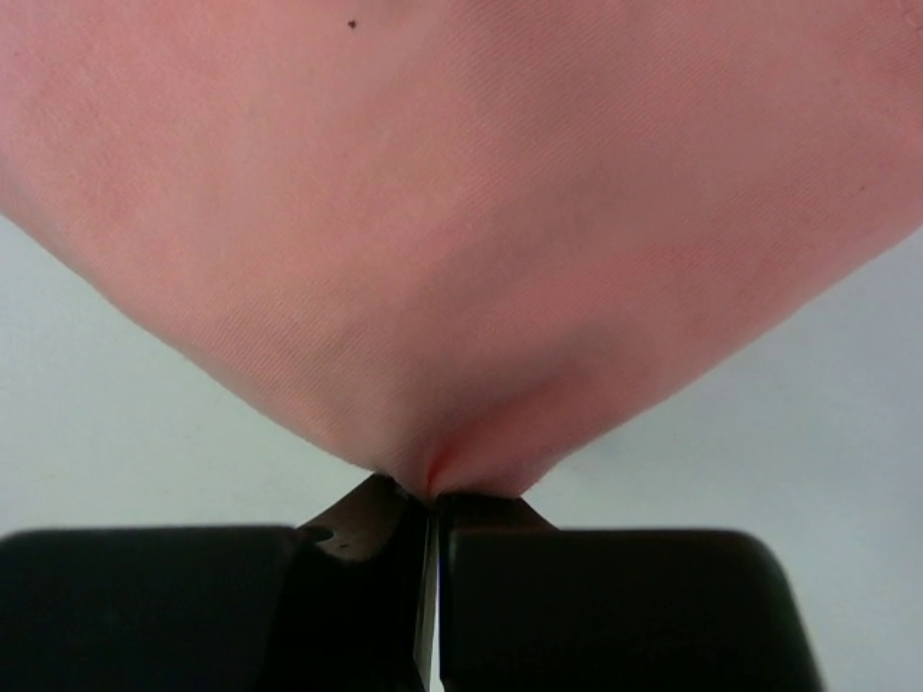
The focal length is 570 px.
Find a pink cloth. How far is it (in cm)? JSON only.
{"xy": [453, 231], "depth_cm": 10.4}
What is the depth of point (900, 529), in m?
0.16
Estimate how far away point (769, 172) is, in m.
0.10
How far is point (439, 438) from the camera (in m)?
0.11
